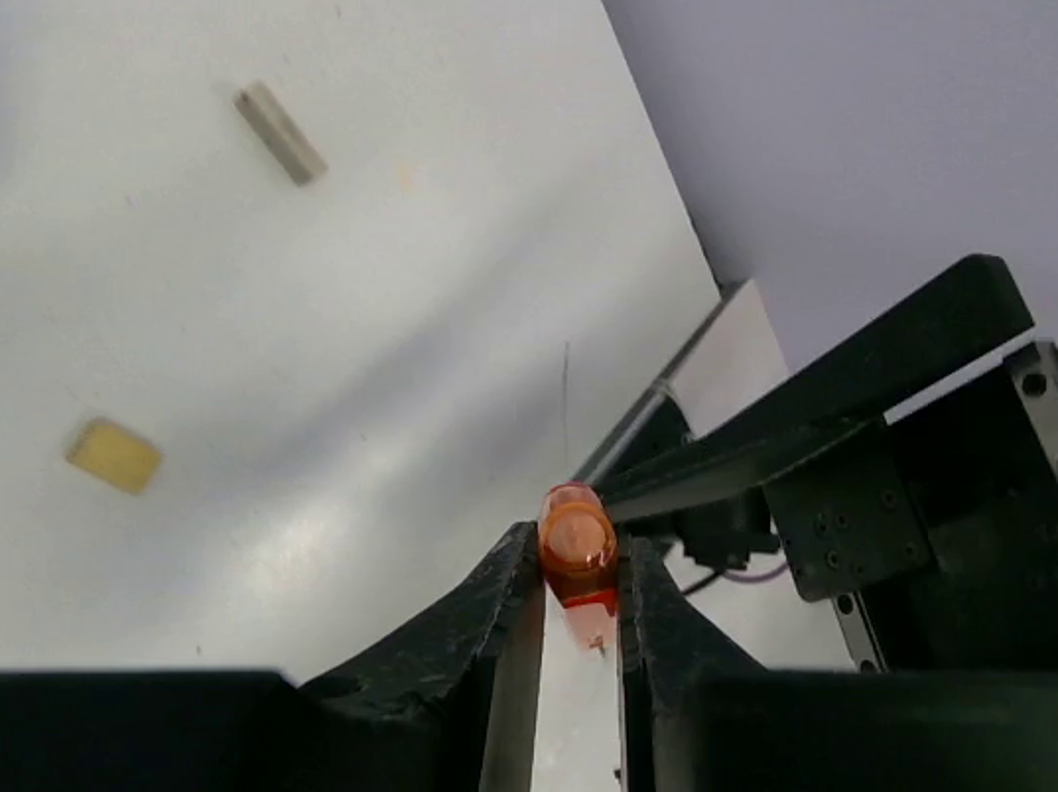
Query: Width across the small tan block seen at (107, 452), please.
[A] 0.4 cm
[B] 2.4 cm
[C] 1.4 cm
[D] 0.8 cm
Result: [B] 2.4 cm
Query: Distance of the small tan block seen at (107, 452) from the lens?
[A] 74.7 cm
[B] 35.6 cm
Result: [B] 35.6 cm
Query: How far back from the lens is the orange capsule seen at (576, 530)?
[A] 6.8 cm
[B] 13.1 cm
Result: [B] 13.1 cm
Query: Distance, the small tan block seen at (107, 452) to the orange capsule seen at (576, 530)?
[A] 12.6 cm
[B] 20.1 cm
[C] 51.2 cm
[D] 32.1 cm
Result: [D] 32.1 cm
